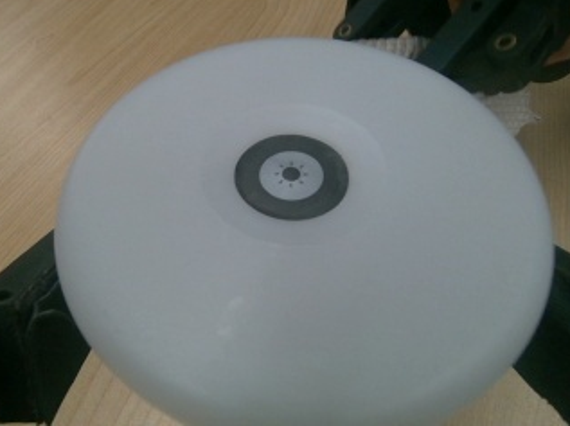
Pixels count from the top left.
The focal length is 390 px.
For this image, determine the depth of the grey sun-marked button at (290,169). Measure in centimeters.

about 6.8 centimeters

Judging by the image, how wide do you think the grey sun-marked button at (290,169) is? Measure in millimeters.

about 11 millimeters

